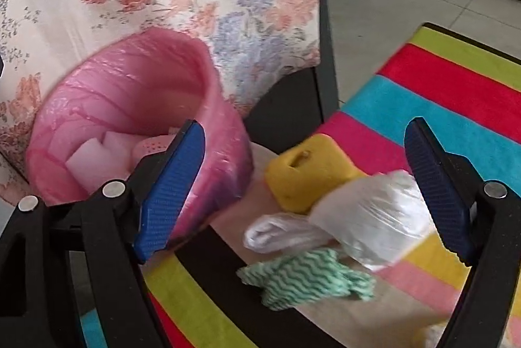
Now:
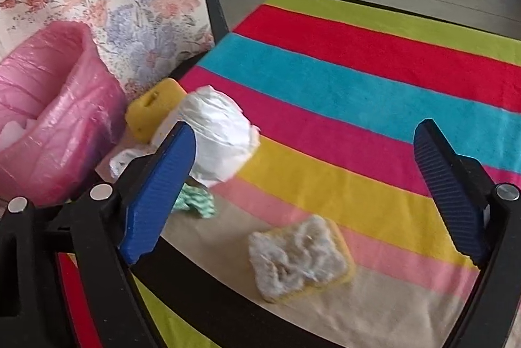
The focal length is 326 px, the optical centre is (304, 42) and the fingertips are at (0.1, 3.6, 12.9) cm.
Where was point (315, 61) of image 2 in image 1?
[476, 127]
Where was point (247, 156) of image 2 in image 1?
[420, 241]
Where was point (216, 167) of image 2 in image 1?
[394, 256]
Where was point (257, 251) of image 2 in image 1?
[433, 344]
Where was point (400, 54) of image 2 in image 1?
out of view
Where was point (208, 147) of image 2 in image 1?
[393, 239]
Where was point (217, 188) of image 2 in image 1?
[382, 272]
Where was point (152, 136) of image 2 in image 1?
[310, 209]
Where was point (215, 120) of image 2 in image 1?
[409, 212]
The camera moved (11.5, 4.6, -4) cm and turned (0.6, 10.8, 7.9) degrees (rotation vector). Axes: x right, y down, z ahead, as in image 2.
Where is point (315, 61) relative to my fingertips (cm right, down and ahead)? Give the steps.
Match in image 1: (476, 127)
Lens distortion: too large to triangulate
Depth ~ 35.4 cm
Right of the camera = (x - centre x) * depth / focal length = (315 - 304) * 35.4 / 326 = 1.2 cm
Down from the camera = (y - centre y) * depth / focal length = (61 - 42) * 35.4 / 326 = 2.1 cm
Offset = (right, down, depth) - fingertips = (1.2, 2.1, 35.4) - (0.1, 3.6, 12.9) = (1.1, -1.5, 22.5) cm
Between the fingers? no
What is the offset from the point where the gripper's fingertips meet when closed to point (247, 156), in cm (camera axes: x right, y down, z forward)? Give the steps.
Match in image 1: (420, 241)
Lens distortion: too large to triangulate
Depth ~ 25.2 cm
Right of the camera ~ -4.6 cm
Down from the camera ~ 9.3 cm
Offset = (right, down, depth) - fingertips = (-4.6, 9.3, 25.2) - (0.1, 3.6, 12.9) = (-4.7, 5.7, 12.3) cm
Between the fingers? no
